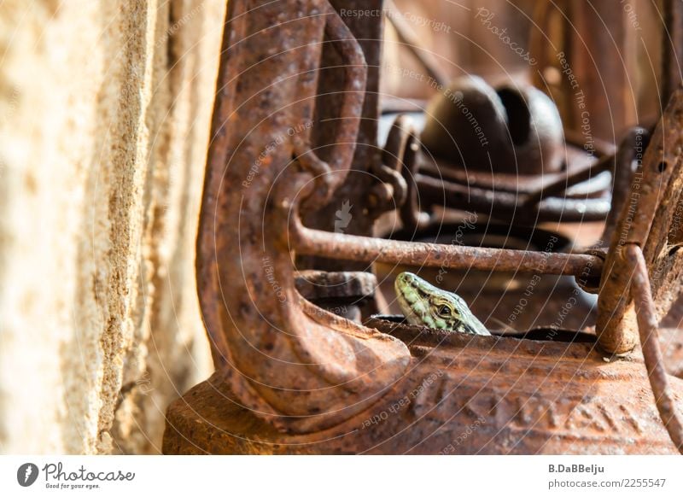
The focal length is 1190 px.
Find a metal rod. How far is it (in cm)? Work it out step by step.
Pixel: (439, 254)
Edge pixels: (293, 241), (600, 269)
Size in the image = √((600 − 293)² + (269 − 241)²) = 308 px
Physical size ≈ 6.0 cm
Distance from the camera = focal length × physical size ÷ size in the image = 1190 × 6.0 ÷ 308 = 23.2 cm
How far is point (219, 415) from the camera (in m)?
0.237
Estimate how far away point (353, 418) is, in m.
0.222
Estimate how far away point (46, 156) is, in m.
0.202
